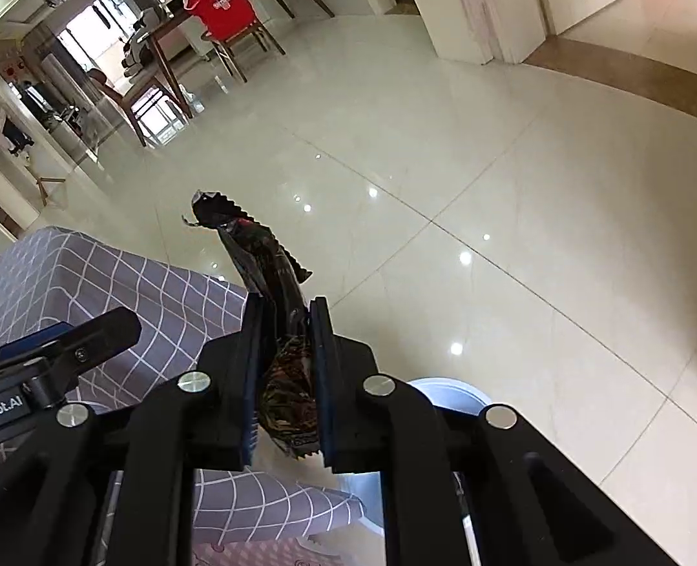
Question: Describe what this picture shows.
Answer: A black robotic gripper holds a crumpled dark wrapper above a glossy tiled floor, beside a grey checked cloth and a light blue container, with a table and chairs in the background.

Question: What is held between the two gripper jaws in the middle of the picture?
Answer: It is a crumpled dark plastic wrapper.

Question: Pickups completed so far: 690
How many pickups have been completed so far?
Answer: 690 pickups

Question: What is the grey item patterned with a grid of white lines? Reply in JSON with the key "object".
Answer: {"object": "checked cloth"}

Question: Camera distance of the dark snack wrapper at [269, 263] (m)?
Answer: approximately 0.11 m

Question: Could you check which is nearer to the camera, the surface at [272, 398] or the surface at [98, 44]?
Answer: the surface at [272, 398]

